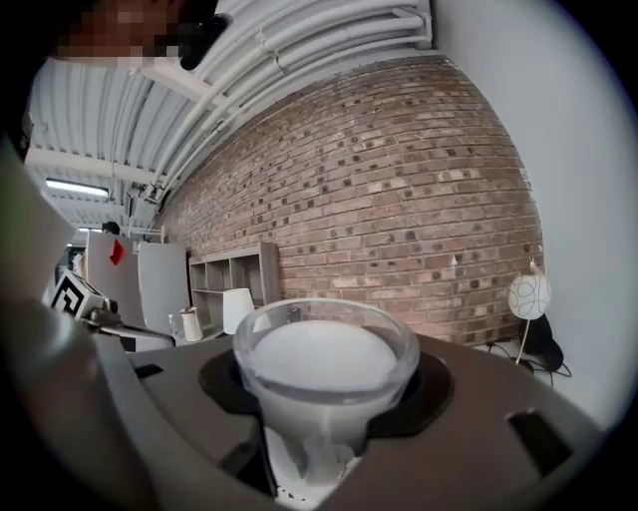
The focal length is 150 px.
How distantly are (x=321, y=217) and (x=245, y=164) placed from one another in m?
0.837

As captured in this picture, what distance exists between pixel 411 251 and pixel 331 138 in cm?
72.3

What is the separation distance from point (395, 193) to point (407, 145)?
26.2cm

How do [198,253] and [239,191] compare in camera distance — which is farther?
[198,253]

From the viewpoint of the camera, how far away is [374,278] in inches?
24.83

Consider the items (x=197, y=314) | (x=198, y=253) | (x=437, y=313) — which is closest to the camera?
(x=437, y=313)

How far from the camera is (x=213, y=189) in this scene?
3.935 feet

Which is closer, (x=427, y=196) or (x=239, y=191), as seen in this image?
(x=427, y=196)

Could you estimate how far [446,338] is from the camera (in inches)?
19.33

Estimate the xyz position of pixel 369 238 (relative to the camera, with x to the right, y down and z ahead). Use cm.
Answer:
(20.9, -7.0, 64.3)

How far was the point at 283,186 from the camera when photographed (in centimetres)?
84.2

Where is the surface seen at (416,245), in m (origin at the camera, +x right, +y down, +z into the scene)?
(0.388, -0.037, 0.562)

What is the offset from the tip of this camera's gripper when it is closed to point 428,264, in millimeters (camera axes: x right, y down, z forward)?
(441, -8, 435)

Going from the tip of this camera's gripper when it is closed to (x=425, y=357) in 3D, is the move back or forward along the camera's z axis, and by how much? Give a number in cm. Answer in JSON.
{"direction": "back", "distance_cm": 5.6}

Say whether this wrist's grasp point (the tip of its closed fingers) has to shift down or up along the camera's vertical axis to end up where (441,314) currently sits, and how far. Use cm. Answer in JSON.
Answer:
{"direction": "down", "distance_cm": 20.2}

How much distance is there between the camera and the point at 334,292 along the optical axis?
0.704 m

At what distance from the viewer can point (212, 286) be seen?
0.938m

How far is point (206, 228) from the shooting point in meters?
1.216

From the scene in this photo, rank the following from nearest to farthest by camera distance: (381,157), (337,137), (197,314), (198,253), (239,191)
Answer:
(381,157), (337,137), (197,314), (239,191), (198,253)

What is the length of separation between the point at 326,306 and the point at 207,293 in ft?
4.758

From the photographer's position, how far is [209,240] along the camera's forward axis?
118.3 centimetres

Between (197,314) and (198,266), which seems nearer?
(197,314)

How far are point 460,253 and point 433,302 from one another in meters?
0.233

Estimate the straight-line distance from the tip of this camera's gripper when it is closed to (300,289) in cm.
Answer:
69.5

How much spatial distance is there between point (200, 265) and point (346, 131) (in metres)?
1.460

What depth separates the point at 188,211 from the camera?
1.459 m

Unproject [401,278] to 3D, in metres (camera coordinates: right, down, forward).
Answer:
(0.332, 0.104, 0.585)
